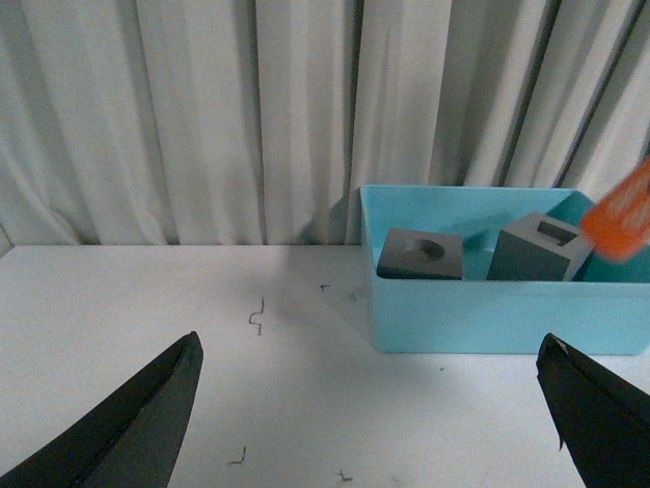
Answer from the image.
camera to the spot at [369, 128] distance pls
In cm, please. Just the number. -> 53.4
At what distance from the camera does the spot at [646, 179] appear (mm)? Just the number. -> 254
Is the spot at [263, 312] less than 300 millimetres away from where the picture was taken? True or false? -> False.
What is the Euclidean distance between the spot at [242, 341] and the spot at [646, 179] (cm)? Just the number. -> 39.1
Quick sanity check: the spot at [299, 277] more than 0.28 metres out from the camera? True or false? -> True.
